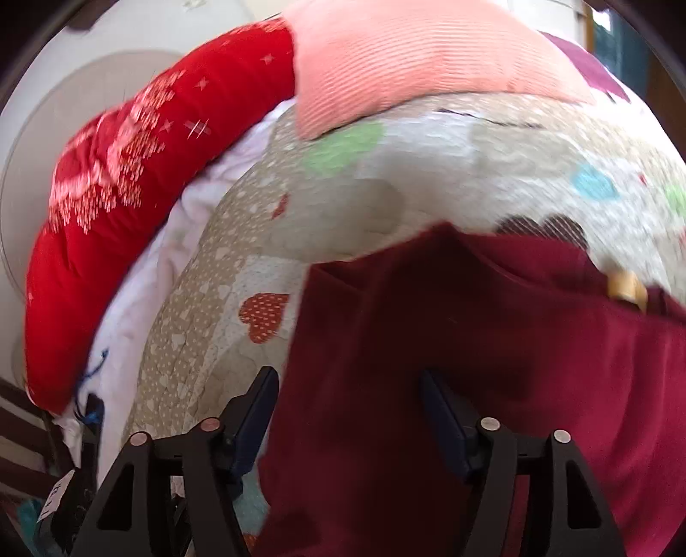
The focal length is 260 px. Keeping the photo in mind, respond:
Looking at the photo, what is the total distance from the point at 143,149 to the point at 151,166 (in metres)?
0.03

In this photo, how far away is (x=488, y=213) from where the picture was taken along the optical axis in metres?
0.17

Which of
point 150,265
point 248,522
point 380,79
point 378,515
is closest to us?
point 378,515

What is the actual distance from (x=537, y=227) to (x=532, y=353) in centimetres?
10.0

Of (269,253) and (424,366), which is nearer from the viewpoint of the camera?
(424,366)

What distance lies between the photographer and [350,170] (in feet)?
0.73

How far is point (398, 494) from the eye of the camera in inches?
4.04

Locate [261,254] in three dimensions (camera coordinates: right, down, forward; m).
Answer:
(-0.072, -0.044, 0.222)

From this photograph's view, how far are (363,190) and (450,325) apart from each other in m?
0.14

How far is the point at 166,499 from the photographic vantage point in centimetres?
5.1

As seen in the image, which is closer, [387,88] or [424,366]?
[424,366]

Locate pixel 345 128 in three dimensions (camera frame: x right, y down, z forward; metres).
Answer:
(0.002, -0.196, 0.248)

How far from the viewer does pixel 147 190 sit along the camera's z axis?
0.26 m

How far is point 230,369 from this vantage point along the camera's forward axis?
187 mm

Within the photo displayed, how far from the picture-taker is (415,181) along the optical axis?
196mm

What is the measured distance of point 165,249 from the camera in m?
0.28

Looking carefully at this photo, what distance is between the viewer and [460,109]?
0.681 feet

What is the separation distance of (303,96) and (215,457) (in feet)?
1.06

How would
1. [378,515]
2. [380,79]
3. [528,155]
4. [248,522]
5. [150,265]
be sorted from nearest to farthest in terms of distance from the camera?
[378,515], [248,522], [528,155], [380,79], [150,265]

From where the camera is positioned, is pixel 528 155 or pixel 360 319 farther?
pixel 528 155

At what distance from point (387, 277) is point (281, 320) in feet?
0.32

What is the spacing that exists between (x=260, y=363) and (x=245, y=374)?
0.60 inches

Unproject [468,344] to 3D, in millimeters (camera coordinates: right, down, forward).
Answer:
(60, 19, 116)
